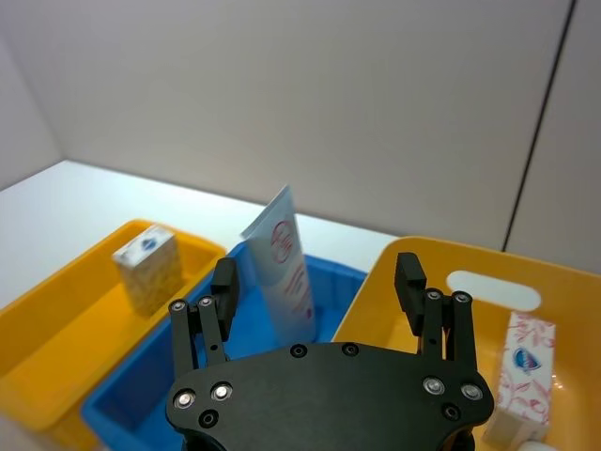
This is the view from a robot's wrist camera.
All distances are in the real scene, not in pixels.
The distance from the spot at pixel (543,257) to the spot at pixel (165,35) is 58.7 centimeters.
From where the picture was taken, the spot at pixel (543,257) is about 44.1 centimeters away.
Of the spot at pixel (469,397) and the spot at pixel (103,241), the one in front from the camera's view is the spot at pixel (469,397).
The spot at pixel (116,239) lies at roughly 48.7 centimeters from the camera.
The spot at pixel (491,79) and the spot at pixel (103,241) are 48.9 centimeters apart.
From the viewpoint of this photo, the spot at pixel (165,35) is 53.0 centimeters away.
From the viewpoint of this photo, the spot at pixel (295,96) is 48.6 centimeters away.
